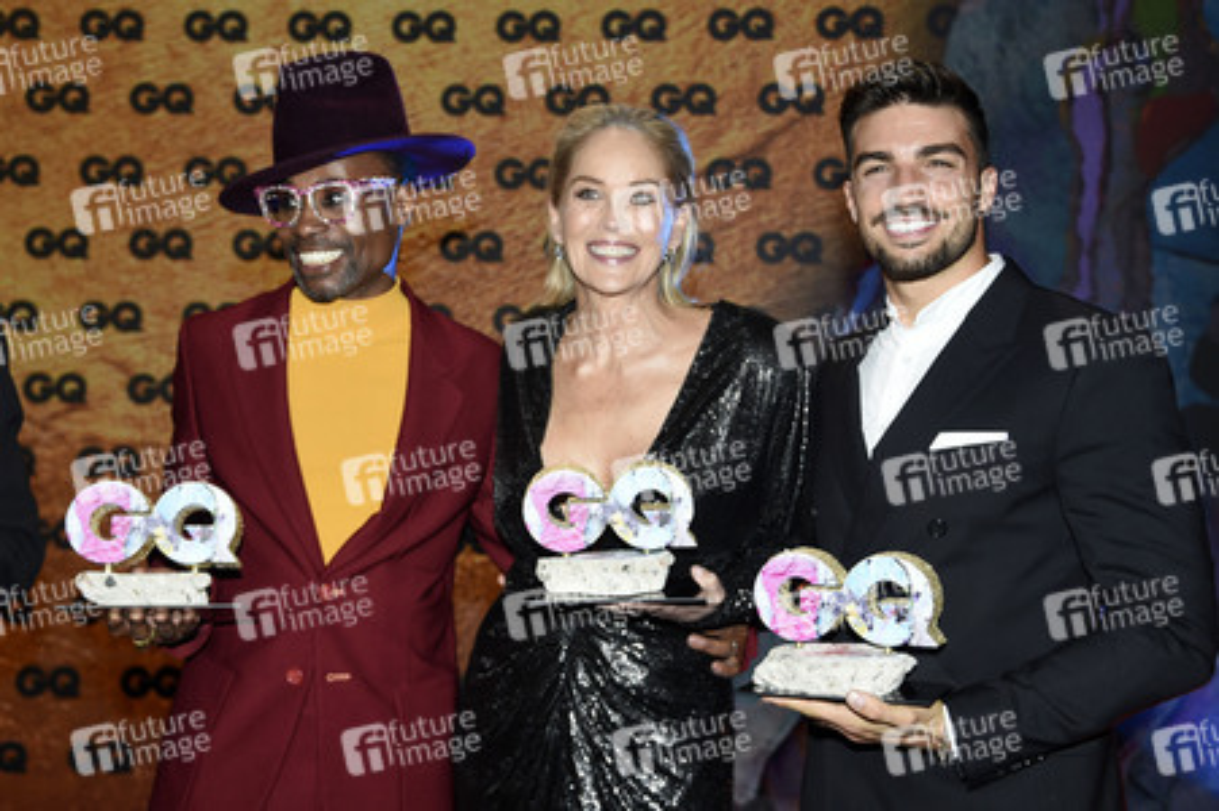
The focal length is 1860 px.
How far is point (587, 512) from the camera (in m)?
1.940
